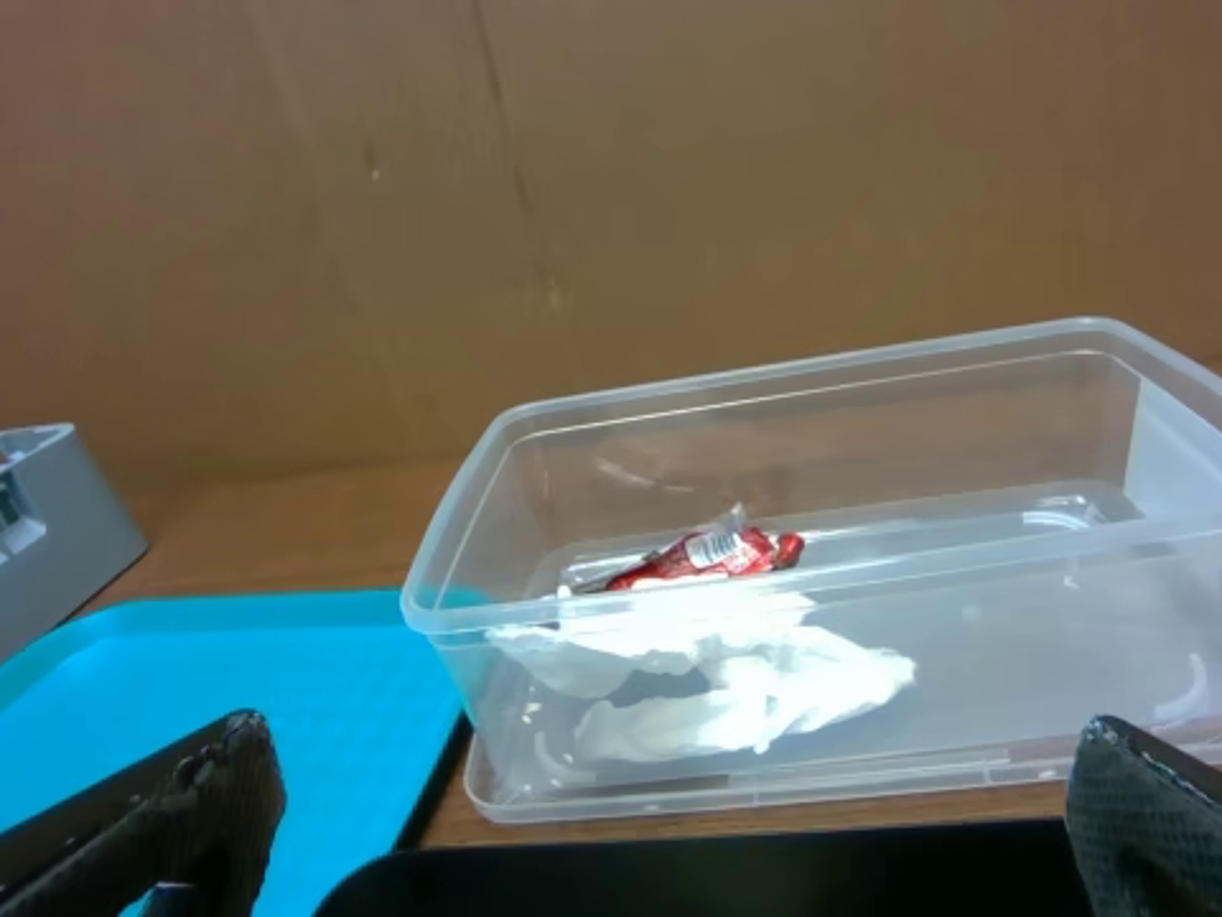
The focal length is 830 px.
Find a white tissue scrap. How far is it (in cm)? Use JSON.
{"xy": [810, 678], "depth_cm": 29.7}
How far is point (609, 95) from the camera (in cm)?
53.3
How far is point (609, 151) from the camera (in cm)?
55.0
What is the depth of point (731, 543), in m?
0.420
